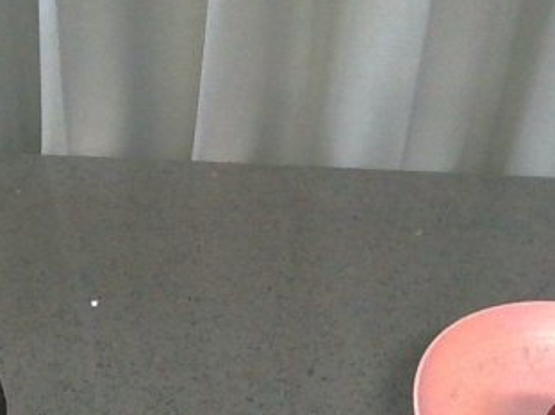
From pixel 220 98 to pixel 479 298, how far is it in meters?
0.309

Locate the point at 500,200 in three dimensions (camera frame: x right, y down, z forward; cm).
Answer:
(20.8, -0.6, 68.8)

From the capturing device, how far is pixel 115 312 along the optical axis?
1.660 feet

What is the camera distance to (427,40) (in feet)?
2.199

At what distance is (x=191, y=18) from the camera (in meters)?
0.671

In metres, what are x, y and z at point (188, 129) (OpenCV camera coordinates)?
(-0.092, -0.080, 0.732)

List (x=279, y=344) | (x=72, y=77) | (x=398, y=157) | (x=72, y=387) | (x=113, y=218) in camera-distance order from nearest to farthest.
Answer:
1. (x=72, y=387)
2. (x=279, y=344)
3. (x=113, y=218)
4. (x=72, y=77)
5. (x=398, y=157)

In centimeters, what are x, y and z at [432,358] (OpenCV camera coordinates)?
(9.5, 9.4, 44.4)

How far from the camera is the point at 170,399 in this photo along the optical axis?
0.430 m

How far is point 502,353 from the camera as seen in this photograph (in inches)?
18.77

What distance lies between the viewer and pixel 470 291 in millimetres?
552

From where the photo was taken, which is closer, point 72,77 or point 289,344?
point 289,344

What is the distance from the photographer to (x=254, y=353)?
0.474m

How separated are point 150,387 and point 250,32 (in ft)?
1.169

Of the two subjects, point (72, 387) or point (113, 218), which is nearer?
point (72, 387)

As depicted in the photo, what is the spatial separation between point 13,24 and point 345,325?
16.99 inches

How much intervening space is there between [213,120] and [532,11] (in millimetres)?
313

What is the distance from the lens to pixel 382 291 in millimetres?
546

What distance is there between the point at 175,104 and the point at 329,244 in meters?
0.231

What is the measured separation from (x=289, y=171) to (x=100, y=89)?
20.5cm

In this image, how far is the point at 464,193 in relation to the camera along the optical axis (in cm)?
70.1

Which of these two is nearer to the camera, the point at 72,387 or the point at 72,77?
the point at 72,387

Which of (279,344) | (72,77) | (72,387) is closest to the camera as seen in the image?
(72,387)
